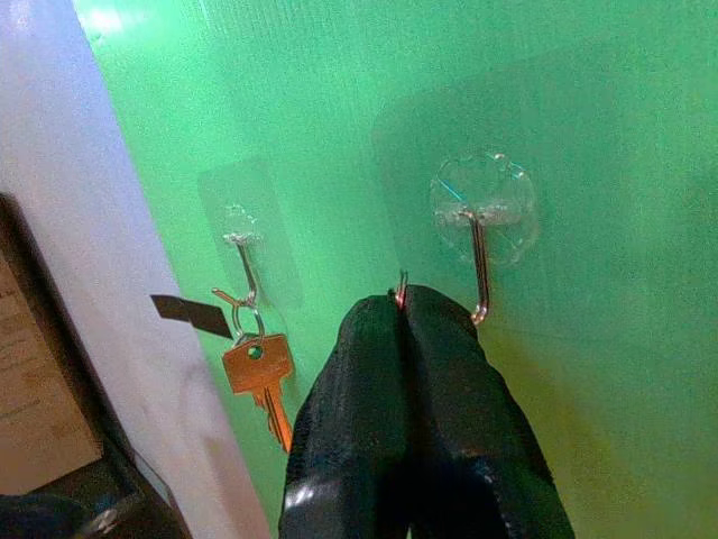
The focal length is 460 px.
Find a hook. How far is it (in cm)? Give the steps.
Location: (479, 314)
Endpoints: (470, 211), (483, 320)
Apparent size = sqrt((483 - 470)^2 + (320 - 211)^2) = 110 px
Physical size: about 2.5 cm
Depth = focal length * physical size / apparent size = 460 * 2.5 / 110 = 10.5 cm
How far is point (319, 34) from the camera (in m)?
0.11
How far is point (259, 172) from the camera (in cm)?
14.7
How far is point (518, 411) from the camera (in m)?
0.07
